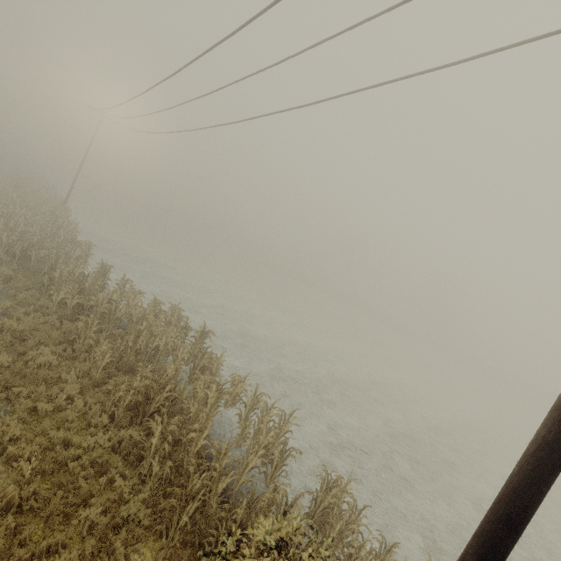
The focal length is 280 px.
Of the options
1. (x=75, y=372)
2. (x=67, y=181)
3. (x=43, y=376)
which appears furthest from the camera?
(x=67, y=181)

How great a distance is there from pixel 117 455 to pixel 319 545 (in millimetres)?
5458

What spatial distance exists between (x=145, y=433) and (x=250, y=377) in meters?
7.83

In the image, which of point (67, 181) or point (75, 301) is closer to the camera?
point (75, 301)

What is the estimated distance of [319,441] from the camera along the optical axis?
1236 cm

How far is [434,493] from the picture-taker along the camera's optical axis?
40.1ft

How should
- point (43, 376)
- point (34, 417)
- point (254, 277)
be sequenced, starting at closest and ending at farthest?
point (34, 417)
point (43, 376)
point (254, 277)

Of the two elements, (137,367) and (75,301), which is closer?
(137,367)

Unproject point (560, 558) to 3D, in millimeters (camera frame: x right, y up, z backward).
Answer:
(11568, -11495, -11586)

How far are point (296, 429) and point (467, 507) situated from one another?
811cm

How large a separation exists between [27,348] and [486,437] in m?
28.7

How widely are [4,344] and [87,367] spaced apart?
257cm

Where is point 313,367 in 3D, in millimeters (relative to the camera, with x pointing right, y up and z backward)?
(2380, -6316, -20312)

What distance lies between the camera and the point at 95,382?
31.9 ft

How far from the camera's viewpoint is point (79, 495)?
6.19 m

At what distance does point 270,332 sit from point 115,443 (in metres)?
16.7

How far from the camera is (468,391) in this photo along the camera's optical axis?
34.5 m

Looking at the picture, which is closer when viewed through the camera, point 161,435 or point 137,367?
point 161,435

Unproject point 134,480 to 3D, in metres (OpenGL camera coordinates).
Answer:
(-3.64, -4.99, -6.99)

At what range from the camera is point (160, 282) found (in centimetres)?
2445
